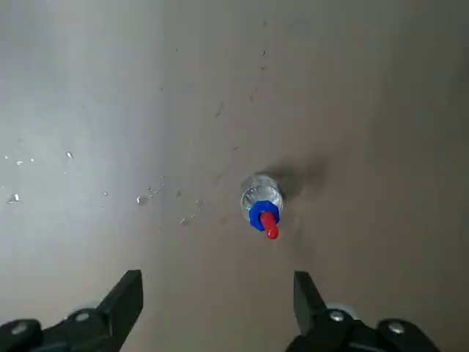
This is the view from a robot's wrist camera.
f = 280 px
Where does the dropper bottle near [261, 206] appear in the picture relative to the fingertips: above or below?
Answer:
Above.
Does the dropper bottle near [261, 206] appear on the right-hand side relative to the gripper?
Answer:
Yes.
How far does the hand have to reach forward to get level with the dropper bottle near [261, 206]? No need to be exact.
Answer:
About 0.17 m.
